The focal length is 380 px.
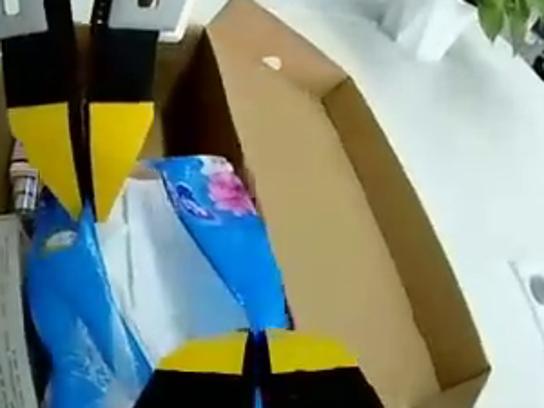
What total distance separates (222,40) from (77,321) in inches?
9.34

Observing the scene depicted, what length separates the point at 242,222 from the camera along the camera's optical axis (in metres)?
0.157

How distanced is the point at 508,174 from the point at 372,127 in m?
0.269

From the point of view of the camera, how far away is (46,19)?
0.288 feet

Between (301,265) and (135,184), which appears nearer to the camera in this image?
(135,184)

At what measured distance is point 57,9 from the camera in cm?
9.2

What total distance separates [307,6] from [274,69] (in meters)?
0.312

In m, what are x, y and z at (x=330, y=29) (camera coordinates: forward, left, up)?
(0.530, -0.091, 0.261)

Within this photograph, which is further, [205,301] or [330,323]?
[330,323]

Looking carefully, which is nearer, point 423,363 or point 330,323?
point 330,323

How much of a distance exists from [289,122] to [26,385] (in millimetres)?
243

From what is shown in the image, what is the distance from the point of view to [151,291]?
0.132 metres

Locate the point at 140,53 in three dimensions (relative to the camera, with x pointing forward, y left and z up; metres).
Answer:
(0.104, 0.040, 0.045)

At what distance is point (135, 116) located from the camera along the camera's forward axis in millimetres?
111

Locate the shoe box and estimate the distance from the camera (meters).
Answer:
(374, 205), 0.313 meters

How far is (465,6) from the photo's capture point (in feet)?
1.562

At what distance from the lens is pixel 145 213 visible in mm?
145

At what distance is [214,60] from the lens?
0.250 m
